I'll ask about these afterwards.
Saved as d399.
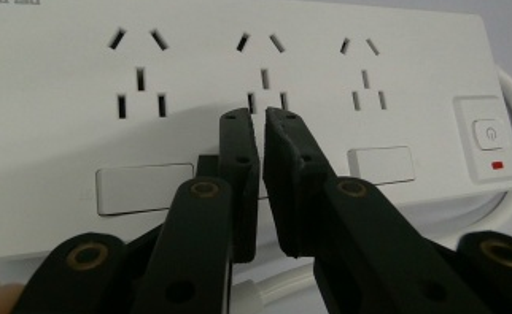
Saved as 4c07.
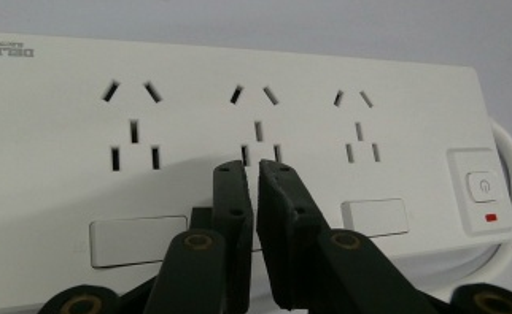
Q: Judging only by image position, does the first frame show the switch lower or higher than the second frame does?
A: higher
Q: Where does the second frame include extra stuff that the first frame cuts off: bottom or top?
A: top
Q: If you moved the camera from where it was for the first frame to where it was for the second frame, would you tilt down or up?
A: up
